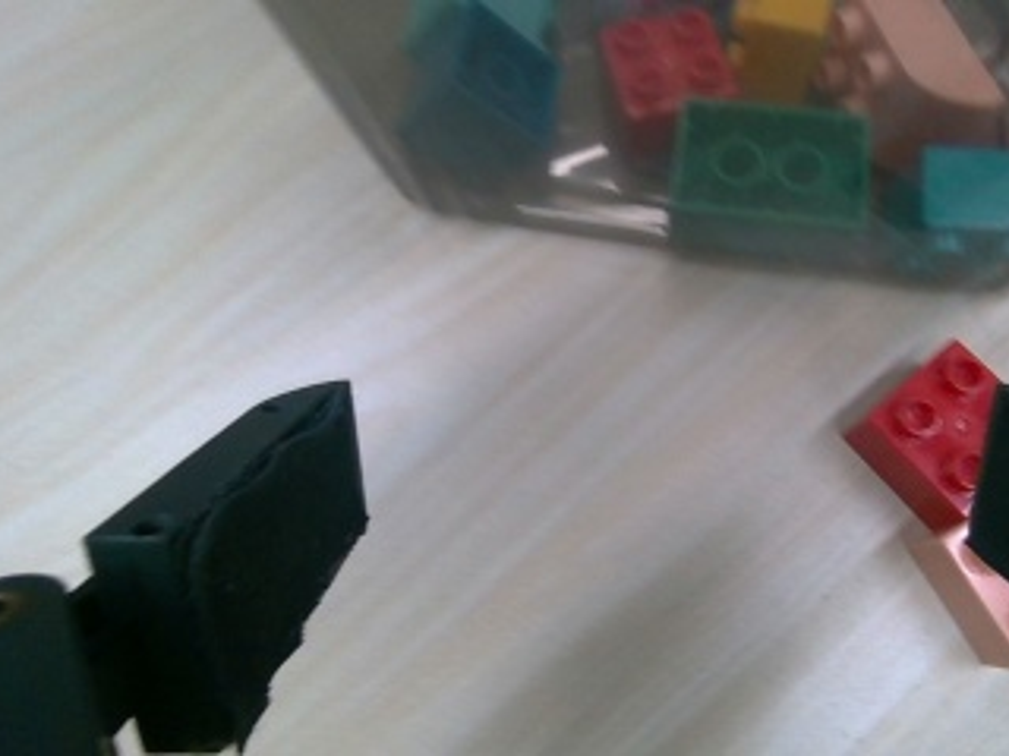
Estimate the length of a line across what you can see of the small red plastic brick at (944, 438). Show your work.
Physical size ≈ 3.3 cm
Opposite edges: (893, 489), (994, 389)
Size in the image = √((994 − 893)² + (489 − 389)²) = 142 px
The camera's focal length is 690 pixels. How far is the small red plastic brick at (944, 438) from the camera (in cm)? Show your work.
Distance from the camera = focal length × physical size ÷ size in the image = 690 × 3.3 ÷ 142 = 16.0 cm
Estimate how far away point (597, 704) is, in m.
0.159
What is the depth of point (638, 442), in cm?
17.8
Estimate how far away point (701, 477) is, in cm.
17.5
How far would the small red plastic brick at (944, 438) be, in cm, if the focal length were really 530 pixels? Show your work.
Distance from the camera = focal length × physical size ÷ size in the image = 530 × 3.3 ÷ 142 = 12.3 cm
